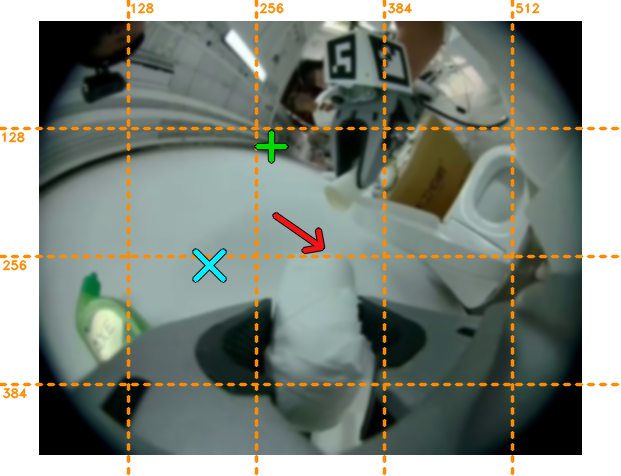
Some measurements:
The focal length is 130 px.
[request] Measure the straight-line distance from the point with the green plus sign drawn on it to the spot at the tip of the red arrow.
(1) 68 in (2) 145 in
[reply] (2) 145 in
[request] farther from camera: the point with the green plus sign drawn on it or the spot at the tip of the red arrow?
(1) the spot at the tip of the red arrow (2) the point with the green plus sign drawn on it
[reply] (2) the point with the green plus sign drawn on it
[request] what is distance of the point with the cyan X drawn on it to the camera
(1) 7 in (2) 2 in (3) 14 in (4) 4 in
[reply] (1) 7 in
